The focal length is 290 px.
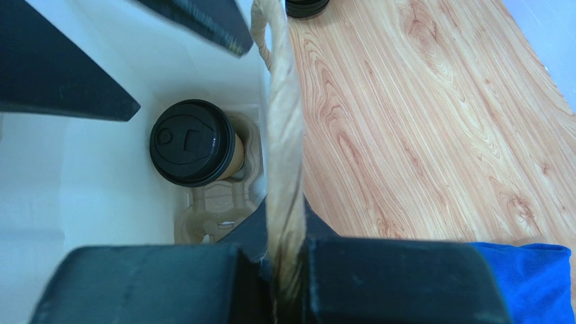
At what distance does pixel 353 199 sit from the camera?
394 mm

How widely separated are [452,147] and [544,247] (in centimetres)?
16.2

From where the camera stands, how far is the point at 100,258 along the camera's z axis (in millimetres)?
34

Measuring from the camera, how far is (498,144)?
41.8 cm

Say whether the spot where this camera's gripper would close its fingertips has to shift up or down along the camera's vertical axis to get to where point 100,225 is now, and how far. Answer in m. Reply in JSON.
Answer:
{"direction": "down", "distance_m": 0.033}

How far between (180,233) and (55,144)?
0.185 meters

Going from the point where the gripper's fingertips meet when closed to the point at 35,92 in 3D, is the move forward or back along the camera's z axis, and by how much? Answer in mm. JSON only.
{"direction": "back", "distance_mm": 40}

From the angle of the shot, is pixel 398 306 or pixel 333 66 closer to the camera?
pixel 398 306

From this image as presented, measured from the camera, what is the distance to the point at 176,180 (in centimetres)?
28.4

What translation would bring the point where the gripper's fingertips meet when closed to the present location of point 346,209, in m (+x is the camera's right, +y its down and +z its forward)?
(0.084, 0.047, 0.241)

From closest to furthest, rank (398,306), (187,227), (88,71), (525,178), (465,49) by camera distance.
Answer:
(398,306), (88,71), (187,227), (525,178), (465,49)

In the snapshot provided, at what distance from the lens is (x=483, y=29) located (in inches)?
18.06

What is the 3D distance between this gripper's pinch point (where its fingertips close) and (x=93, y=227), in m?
0.163

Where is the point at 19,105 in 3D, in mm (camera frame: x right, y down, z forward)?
(-97, -20, 105)

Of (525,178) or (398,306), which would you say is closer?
(398,306)

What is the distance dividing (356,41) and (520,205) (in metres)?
0.332

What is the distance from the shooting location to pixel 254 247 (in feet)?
0.248

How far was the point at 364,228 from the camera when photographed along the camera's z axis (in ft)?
1.266

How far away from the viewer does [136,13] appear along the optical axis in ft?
0.626

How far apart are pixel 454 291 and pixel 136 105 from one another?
0.524ft

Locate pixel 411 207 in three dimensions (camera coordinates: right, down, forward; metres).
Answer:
(0.173, 0.064, 0.394)

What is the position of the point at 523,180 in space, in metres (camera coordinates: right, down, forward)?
(0.338, 0.027, 0.407)

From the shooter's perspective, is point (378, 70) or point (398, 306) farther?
point (378, 70)

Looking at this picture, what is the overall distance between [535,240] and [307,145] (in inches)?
13.16

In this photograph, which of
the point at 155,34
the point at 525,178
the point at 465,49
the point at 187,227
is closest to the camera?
the point at 155,34

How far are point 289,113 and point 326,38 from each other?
1.349ft

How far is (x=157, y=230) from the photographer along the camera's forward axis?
0.304m
